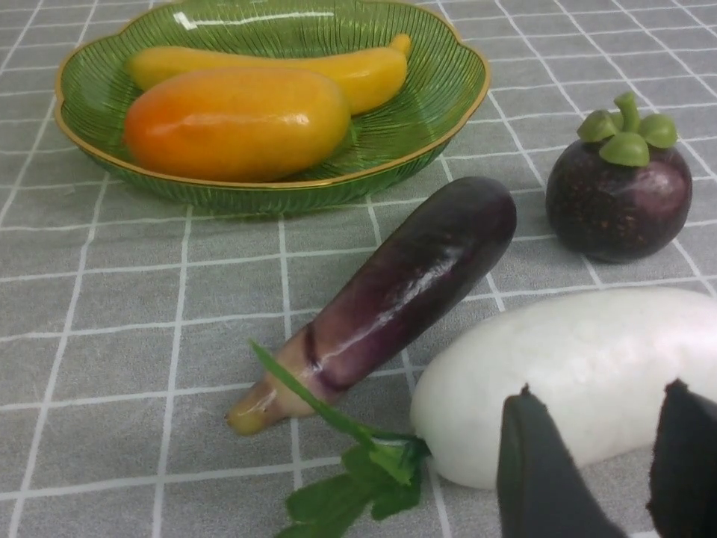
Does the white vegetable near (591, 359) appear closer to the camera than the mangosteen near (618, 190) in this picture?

yes

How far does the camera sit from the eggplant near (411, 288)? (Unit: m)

0.273 m

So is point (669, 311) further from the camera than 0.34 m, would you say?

no

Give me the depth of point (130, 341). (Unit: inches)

11.5 in

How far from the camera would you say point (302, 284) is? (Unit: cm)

32.0 cm

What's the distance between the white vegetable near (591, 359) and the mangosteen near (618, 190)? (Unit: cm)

11.3 cm

